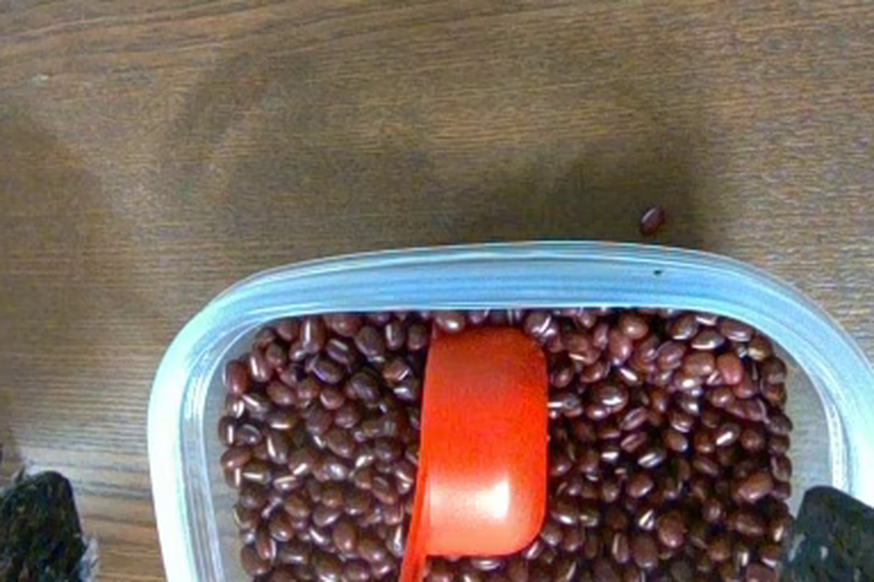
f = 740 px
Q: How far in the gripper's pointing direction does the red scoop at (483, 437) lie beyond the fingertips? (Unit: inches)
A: 2.1
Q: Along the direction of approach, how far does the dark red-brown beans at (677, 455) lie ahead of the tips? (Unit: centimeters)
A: 6.9
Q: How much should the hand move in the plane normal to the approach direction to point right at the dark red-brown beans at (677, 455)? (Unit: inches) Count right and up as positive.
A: 2.2, -1.9
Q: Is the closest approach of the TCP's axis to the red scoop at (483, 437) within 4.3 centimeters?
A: yes
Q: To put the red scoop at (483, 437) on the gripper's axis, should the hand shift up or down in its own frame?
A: down
